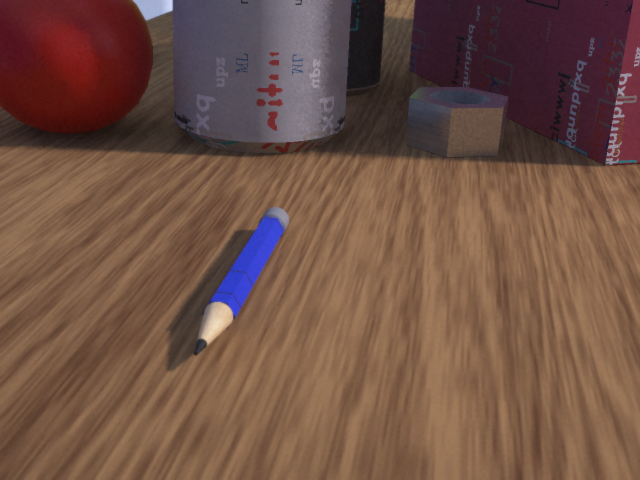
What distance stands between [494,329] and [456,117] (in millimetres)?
152

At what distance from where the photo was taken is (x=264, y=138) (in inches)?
13.67

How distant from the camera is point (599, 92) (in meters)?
0.360

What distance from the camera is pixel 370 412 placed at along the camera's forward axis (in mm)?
184

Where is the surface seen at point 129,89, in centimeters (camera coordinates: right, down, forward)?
(-7.5, -5.9, 35.3)

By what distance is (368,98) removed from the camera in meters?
0.456

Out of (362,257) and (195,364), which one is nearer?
(195,364)

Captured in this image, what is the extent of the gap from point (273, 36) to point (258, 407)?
0.186 m

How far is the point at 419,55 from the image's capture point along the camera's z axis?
51.3cm

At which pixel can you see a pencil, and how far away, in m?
(241, 277), 0.225 m

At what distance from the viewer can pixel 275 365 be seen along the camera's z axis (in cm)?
20.0

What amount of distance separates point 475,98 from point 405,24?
1.127 feet

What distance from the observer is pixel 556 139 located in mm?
391

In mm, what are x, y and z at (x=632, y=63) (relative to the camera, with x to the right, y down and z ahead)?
(121, -68, 346)

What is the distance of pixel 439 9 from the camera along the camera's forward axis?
1.591 feet

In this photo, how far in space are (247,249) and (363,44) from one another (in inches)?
9.14

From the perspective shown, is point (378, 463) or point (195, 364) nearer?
point (378, 463)

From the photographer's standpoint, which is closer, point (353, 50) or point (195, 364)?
point (195, 364)
